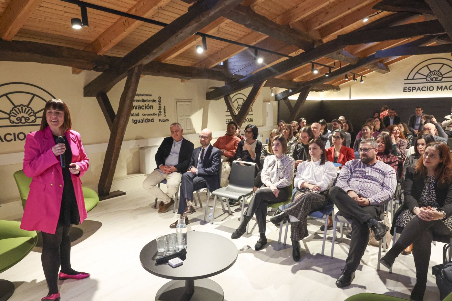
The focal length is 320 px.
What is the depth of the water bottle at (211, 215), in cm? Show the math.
Edges: (211, 207), (210, 224)
Real size ≈ 24.3 cm
Size in the image = √((211 - 210)² + (224 - 207)²) = 17 px
Distance = focal length · real size / size in the image = 320 · 24.3 / 17 = 457.4 cm
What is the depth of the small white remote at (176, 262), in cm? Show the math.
Edges: (169, 265), (182, 260)
Real size ≈ 10.0 cm
Size in the image = √((182 - 169)² + (265 - 260)²) = 14 px
Distance = focal length · real size / size in the image = 320 · 10.0 / 14 = 228.6 cm
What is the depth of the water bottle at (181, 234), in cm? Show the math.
Edges: (181, 215), (181, 249)
Real size ≈ 26.8 cm
Size in the image = 249 - 215 = 34 px
Distance = focal length · real size / size in the image = 320 · 26.8 / 34 = 252.2 cm
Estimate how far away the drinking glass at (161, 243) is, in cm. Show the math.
Edges: (160, 235), (160, 252)
Real size ≈ 12.9 cm
Size in the image = 252 - 235 = 17 px
Distance = focal length · real size / size in the image = 320 · 12.9 / 17 = 242.8 cm
